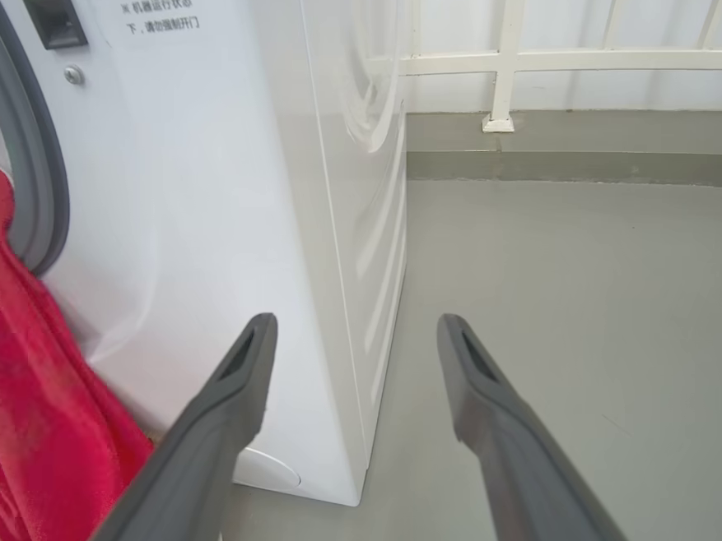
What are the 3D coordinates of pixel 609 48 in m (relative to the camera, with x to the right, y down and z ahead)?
(0.567, -0.507, 0.955)

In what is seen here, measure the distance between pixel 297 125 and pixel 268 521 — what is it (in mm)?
435

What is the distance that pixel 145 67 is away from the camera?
15.8cm

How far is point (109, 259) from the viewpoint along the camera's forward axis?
0.264m

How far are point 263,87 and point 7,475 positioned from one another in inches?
13.23

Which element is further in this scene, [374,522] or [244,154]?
[374,522]

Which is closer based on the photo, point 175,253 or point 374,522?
point 175,253

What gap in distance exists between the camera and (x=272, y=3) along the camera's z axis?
6.07 inches

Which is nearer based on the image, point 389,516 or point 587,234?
point 389,516

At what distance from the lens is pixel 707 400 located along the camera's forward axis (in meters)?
0.520

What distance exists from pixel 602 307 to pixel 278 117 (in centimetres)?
66.3

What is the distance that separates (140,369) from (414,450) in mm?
338

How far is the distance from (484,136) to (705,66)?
49.0 centimetres

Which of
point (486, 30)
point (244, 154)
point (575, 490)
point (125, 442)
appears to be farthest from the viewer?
point (486, 30)

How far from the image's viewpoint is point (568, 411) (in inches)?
20.57

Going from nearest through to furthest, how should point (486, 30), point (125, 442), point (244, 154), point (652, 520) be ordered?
point (244, 154) < point (125, 442) < point (652, 520) < point (486, 30)

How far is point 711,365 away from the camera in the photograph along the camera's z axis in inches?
22.08

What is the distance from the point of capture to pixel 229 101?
0.162 meters

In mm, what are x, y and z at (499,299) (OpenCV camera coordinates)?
(234, 51, 696)

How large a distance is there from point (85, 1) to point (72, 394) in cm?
27.2

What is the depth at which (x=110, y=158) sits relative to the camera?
0.211 m

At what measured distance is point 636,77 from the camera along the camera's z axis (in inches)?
42.76

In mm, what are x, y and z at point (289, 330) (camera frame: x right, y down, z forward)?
(-45, 38, 245)
